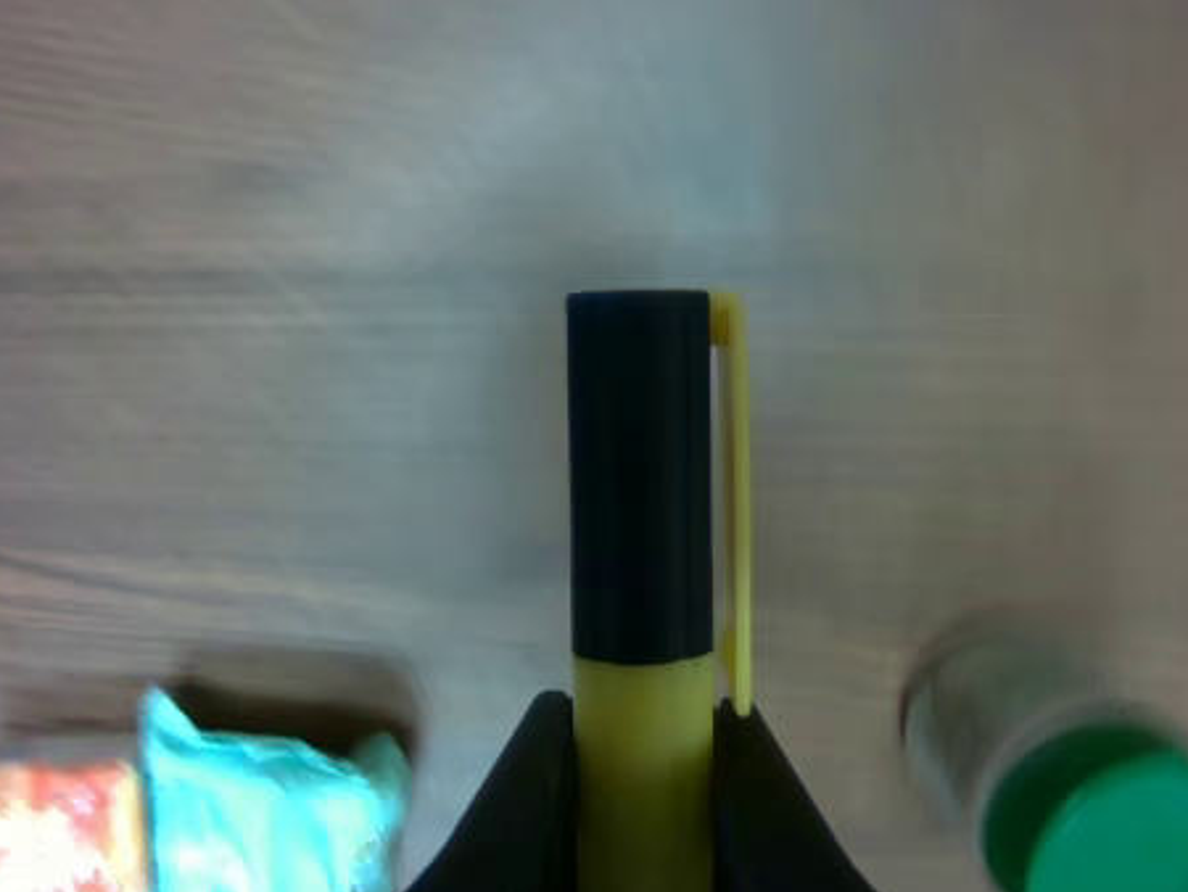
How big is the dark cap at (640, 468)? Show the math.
Physical size ≈ 3.4 cm
Opposite edges: (640, 291), (640, 663)
Size in the image = 663 - 291 = 372 px
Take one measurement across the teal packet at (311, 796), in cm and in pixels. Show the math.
Physical size ≈ 7.5 cm
Opposite edges: (146, 796), (405, 796)
Size in the image = 405 - 146 = 259 px
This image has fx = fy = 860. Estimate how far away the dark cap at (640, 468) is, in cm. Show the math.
Distance from the camera = focal length * physical size / size in the image = 860 * 3.4 / 372 = 7.9 cm
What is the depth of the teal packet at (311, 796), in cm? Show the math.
Distance from the camera = focal length * physical size / size in the image = 860 * 7.5 / 259 = 24.9 cm
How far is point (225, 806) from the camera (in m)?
0.246
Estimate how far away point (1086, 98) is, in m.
0.254
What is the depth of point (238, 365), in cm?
24.8
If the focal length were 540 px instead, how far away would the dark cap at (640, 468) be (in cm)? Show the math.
Distance from the camera = focal length * physical size / size in the image = 540 * 3.4 / 372 = 4.9 cm
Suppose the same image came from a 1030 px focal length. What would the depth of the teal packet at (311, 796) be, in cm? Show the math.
Distance from the camera = focal length * physical size / size in the image = 1030 * 7.5 / 259 = 29.8 cm
